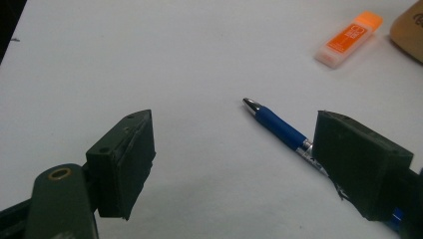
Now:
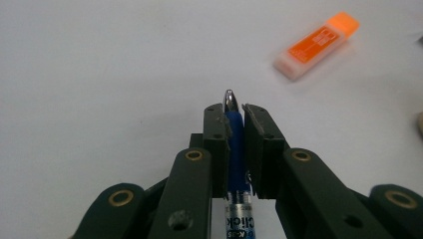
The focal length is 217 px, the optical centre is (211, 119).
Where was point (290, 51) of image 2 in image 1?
[329, 44]
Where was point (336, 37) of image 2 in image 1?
[365, 31]
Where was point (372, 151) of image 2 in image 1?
[413, 118]
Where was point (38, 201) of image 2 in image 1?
[168, 157]
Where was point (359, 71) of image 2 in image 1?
[389, 57]
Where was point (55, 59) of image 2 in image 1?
[149, 63]
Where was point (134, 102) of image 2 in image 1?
[214, 90]
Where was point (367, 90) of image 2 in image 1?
[399, 72]
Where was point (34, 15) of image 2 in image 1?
[125, 34]
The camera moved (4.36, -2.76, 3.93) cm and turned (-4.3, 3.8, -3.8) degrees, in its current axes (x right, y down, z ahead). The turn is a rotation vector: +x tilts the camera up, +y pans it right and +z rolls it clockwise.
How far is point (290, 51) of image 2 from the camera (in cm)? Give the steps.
Match in image 1: (329, 44)
Lens distortion: small
With the camera's turn undone = (329, 44) rotated by (4.3, -3.8, 3.8) degrees = (319, 36)
Shift in x = 319 − 290 = 29 px
Pixels from centre = 319 − 211 = 108 px
Depth = (focal length × move right − pixels from centre × move ahead) ÷ shift = (217 × 4.36 − 108 × 3.93) ÷ 29 = (946.12 − 424.44) ÷ 29 = 521.68 ÷ 29 = 18.0 cm
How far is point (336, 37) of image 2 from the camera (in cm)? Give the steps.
Match in image 1: (365, 31)
Lens distortion: small
With the camera's turn undone = (365, 31) rotated by (4.3, -3.8, 3.8) degrees = (355, 26)
Shift in x = 355 − 336 = 19 px
Pixels from centre = 355 − 211 = 144 px
Depth = (focal length × move right − pixels from centre × move ahead) ÷ shift = (217 × 4.36 − 144 × 3.93) ÷ 19 = (946.12 − 565.92) ÷ 19 = 380.2 ÷ 19 = 20.0 cm
